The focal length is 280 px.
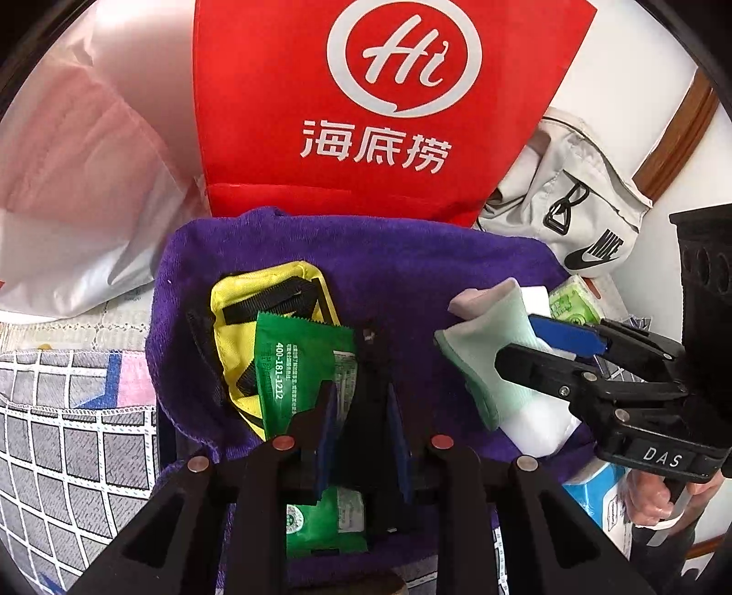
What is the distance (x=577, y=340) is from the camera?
0.136m

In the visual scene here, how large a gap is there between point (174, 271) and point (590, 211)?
37.2cm

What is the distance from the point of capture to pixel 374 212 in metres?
0.201

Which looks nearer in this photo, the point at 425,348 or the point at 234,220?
the point at 234,220

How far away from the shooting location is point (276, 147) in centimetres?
14.2

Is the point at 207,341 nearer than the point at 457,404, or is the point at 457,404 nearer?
the point at 207,341

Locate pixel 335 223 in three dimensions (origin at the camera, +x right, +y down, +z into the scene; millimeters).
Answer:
(-18, -64, 183)

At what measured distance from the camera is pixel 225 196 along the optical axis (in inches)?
6.57

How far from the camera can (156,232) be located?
5.73 inches

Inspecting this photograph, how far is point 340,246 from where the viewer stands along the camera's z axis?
0.193 m

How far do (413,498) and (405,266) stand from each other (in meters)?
0.181

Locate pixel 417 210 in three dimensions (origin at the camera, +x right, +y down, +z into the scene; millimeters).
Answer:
(43, -84, 204)

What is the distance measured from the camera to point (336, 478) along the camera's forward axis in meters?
0.116

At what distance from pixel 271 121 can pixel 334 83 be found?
41mm

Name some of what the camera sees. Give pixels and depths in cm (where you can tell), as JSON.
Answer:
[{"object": "white plastic bag", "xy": [69, 183]}, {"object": "glossy green sachet", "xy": [298, 366], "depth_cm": 12.6}, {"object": "grey checked cloth", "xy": [69, 435]}, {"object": "red bag", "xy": [366, 115], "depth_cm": 13.0}, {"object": "yellow pouch", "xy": [256, 298], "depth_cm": 15.3}]

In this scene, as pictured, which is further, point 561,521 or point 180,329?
point 180,329

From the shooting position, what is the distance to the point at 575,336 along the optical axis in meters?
0.136

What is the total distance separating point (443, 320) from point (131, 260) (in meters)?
0.226
